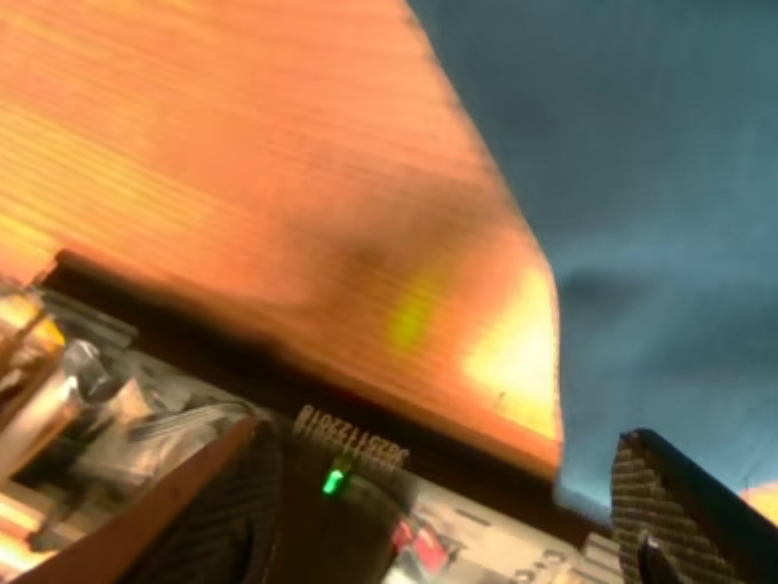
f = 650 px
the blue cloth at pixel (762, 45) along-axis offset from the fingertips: 5 centimeters
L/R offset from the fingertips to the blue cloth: right: 6 centimeters
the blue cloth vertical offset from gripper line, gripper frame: up: 5 centimeters
